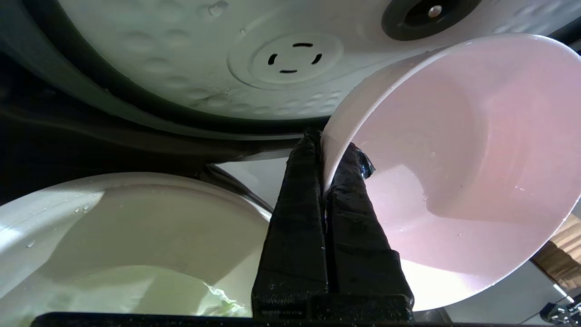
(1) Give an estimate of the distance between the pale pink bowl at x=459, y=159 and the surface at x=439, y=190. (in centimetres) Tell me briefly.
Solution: Somewhere around 2.2 centimetres.
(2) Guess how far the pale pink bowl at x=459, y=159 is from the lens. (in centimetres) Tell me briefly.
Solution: Depth: 17.2 centimetres.
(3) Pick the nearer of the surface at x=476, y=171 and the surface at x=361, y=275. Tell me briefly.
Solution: The surface at x=361, y=275, by the look of it.
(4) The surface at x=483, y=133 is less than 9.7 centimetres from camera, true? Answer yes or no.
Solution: No.
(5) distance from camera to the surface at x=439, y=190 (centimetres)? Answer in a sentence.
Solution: I'd estimate 18.0 centimetres.
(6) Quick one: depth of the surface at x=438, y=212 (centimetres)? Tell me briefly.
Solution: Roughly 18.2 centimetres from the viewpoint.
